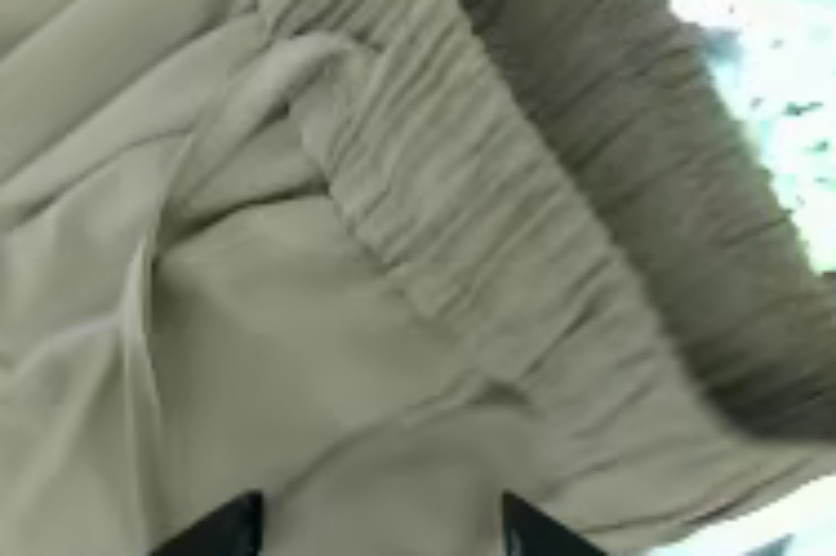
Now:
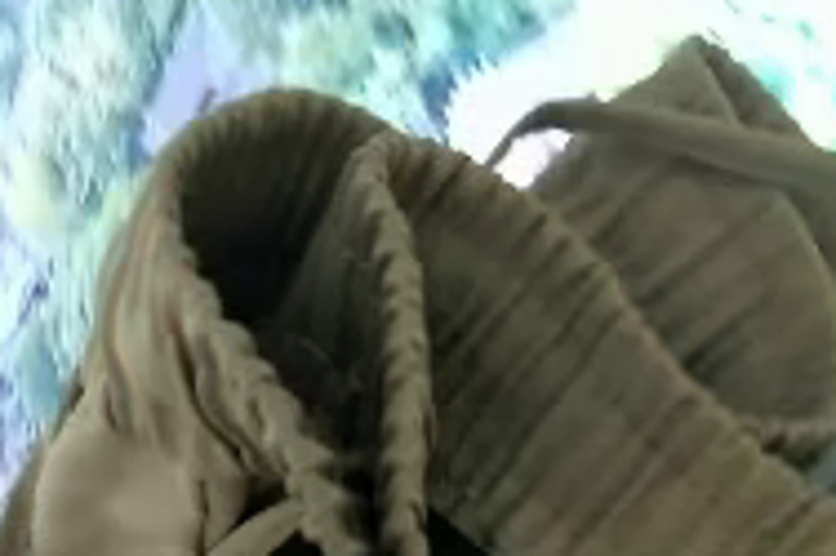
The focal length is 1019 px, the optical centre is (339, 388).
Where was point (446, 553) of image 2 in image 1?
on the gripper
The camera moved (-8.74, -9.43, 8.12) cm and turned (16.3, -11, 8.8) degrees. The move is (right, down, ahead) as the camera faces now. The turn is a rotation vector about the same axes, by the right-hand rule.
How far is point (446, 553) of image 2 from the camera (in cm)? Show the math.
Same point in image 1: it moves with the camera, so can't triangulate
Depth by eye ≈ 13.3 cm
